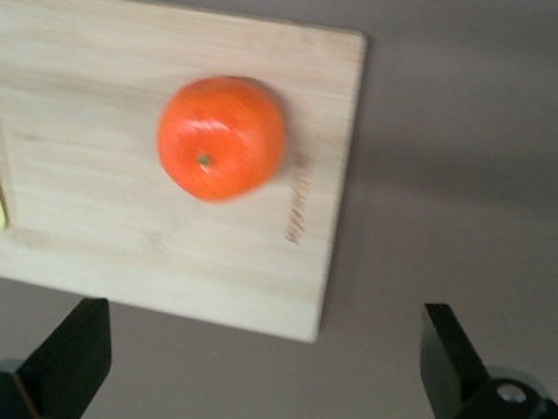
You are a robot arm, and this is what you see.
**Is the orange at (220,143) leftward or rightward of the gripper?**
left

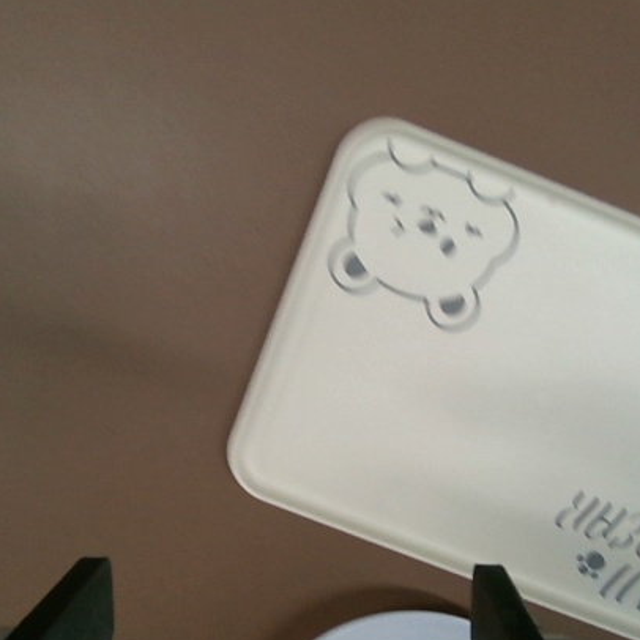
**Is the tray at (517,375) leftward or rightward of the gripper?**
right

